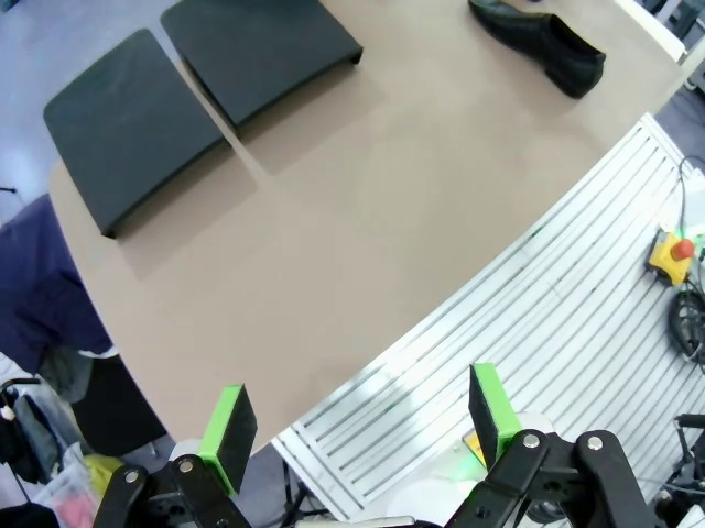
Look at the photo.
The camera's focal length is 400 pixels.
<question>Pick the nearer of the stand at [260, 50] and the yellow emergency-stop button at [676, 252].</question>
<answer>The closer one is the stand.</answer>
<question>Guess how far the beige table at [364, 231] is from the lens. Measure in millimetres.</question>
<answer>524 mm, roughly.</answer>
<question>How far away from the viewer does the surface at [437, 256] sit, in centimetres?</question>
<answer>52 cm, roughly.</answer>
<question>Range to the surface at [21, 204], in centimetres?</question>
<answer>Roughly 157 cm from the viewpoint.</answer>
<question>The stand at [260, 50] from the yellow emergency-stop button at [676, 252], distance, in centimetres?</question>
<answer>Straight line: 78 cm.</answer>
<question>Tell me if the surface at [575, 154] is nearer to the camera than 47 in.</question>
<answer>Yep</answer>
